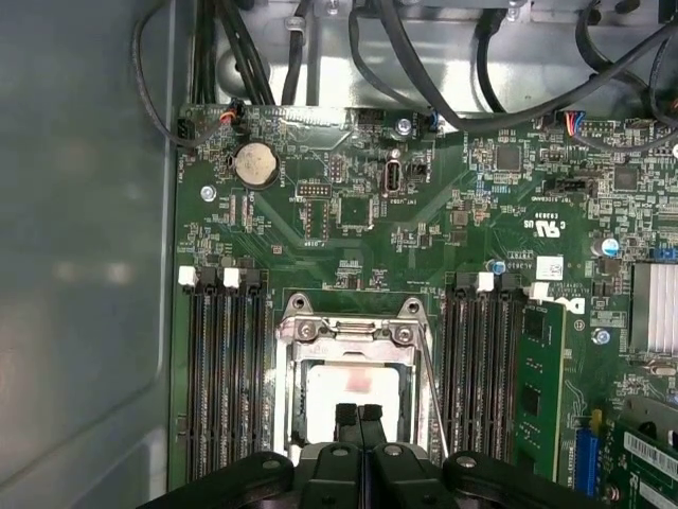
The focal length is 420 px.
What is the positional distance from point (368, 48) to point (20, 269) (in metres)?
0.18

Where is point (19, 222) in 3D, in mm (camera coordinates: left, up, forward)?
(84, 10, 110)

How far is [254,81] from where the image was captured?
21.6 centimetres

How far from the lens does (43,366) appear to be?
0.12 metres

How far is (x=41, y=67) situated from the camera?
116mm

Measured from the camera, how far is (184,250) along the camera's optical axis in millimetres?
207

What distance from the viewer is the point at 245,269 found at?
192mm

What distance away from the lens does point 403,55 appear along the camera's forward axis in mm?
152

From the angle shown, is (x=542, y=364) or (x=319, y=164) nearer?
(x=542, y=364)

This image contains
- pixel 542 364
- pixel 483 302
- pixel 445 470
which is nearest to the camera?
pixel 445 470

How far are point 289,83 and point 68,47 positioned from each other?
0.11 metres

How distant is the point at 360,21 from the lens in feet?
0.71

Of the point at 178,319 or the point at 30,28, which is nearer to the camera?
the point at 30,28

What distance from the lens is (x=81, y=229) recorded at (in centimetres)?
13.7

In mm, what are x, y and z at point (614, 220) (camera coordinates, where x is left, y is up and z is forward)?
(-136, 19, 204)

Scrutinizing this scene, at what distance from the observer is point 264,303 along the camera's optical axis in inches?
8.05

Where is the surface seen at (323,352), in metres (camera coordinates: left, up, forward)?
(0.006, -0.044, 0.198)

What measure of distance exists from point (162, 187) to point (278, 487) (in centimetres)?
14.8

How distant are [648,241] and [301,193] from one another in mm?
171

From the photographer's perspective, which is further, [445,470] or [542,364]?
[542,364]

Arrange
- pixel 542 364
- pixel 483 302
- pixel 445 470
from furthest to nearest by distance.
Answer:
pixel 483 302 > pixel 542 364 > pixel 445 470

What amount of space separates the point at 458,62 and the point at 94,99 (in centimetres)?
17.1

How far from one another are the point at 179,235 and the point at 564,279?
0.19 meters
